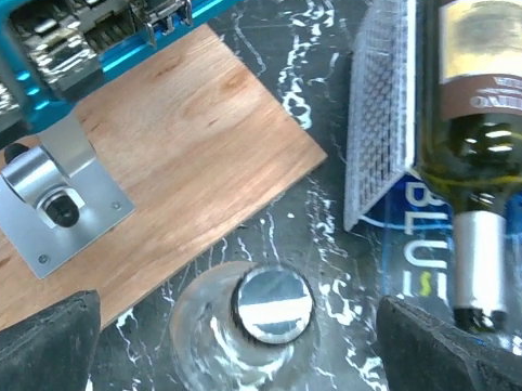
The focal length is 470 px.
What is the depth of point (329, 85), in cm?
47.3
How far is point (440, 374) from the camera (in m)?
0.103
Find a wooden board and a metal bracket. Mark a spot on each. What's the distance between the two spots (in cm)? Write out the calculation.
Wooden board: pixel (203, 146), depth ≈ 43.0 cm
Metal bracket: pixel (52, 199), depth ≈ 35.7 cm
Gap in the image plane ≈ 12.2 cm
Depth gap = 43.0 − 35.7 = 7.3 cm
Distance = √(gap in the image plane² + depth gap²) = √(12.2² + 7.3²) = 14.2 cm
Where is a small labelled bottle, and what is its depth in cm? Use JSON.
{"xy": [480, 73], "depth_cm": 27.5}
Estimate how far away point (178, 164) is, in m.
0.424
